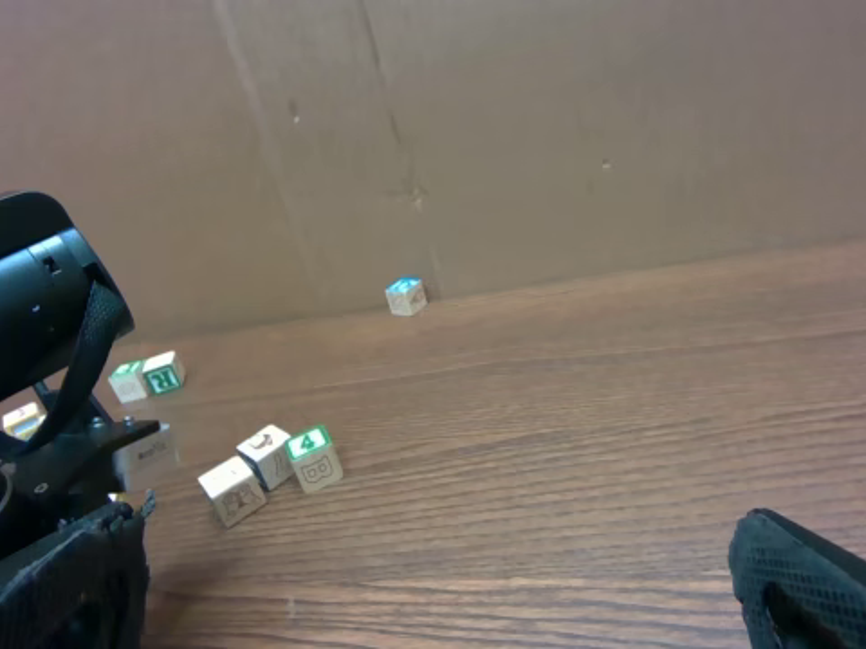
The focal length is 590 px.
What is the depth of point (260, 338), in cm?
67.5
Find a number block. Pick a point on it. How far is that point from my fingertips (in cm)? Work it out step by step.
Where the fingertips would meet: at (451, 537), depth ≈ 9.5 cm
Number block: at (311, 451), depth ≈ 39.5 cm
Ahead = object depth − fingertip depth = 39.5 − 9.5 = 30.0 cm
Right of the fingertips ≈ -9.6 cm
Down from the fingertips ≈ 5.3 cm
Distance = √(ahead² + right² + down²) = √(30.0² + (-9.6)² + 5.3²) = 31.9 cm
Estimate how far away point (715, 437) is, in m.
0.36
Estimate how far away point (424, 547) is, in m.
0.34
